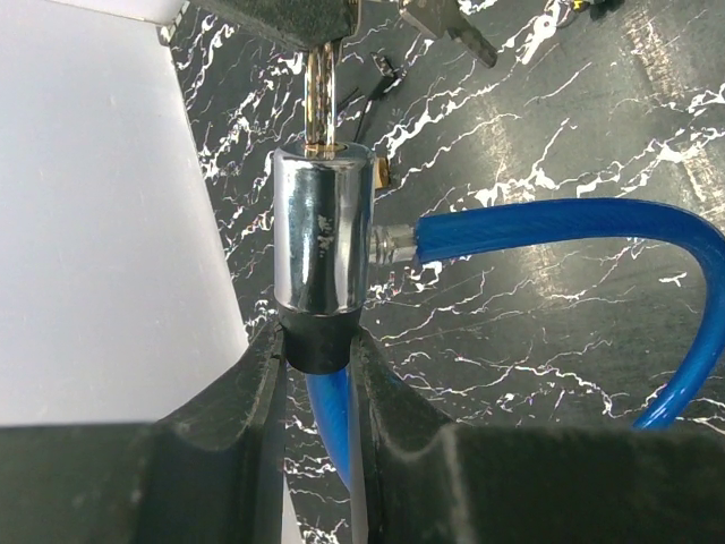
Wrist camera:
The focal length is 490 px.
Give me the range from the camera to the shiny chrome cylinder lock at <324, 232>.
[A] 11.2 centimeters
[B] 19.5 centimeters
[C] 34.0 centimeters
[A] 11.2 centimeters
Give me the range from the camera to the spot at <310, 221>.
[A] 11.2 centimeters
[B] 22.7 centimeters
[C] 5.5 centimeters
[A] 11.2 centimeters
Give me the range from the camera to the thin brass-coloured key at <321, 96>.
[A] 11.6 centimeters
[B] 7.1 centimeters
[A] 11.6 centimeters
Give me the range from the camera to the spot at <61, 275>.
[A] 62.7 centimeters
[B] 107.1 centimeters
[A] 62.7 centimeters
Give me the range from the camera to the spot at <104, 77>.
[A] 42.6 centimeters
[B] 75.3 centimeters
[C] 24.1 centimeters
[B] 75.3 centimeters
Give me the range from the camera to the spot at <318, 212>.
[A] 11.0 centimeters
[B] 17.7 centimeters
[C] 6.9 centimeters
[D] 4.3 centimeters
[A] 11.0 centimeters
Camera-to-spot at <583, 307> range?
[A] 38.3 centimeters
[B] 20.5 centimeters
[A] 38.3 centimeters
